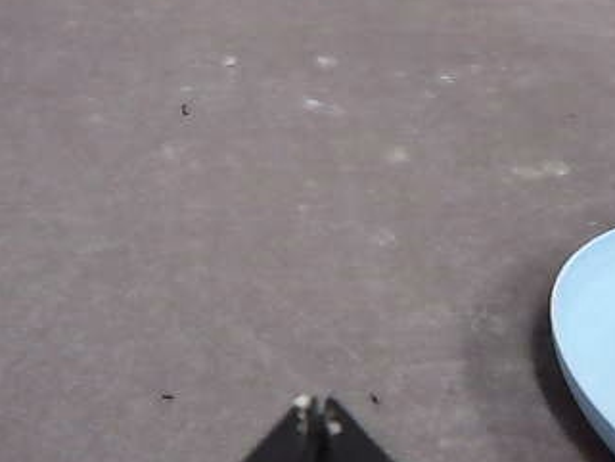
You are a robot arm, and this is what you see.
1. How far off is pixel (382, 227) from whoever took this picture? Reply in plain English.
0.404 m or so.
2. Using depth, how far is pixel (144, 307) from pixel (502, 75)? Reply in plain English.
The distance is about 0.331 m.
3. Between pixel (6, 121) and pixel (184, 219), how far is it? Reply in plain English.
It comes to 0.141 m.
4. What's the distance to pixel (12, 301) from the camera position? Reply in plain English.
It's 0.338 m away.
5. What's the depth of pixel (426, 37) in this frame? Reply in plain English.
0.629 m from the camera.
